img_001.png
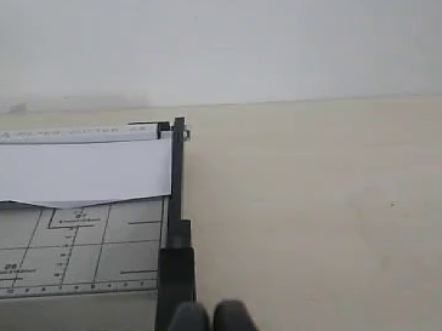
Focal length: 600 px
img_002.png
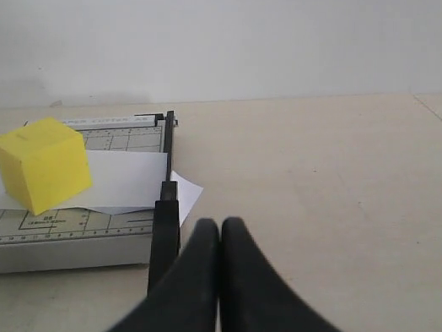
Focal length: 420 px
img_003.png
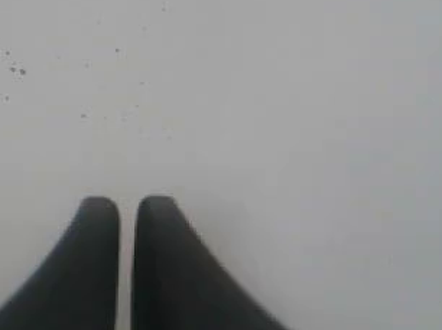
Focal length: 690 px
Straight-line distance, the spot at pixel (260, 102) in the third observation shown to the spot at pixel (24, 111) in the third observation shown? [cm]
Roughly 24.3 cm in a straight line.
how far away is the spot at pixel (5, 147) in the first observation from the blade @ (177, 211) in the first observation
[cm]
The distance is about 19.7 cm.
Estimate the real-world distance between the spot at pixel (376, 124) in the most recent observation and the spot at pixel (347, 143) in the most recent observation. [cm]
That's roughly 3.9 cm.
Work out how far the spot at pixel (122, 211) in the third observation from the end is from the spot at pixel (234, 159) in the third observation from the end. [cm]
roughly 17.1 cm
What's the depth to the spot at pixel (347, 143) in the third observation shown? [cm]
Estimated at 76.9 cm.
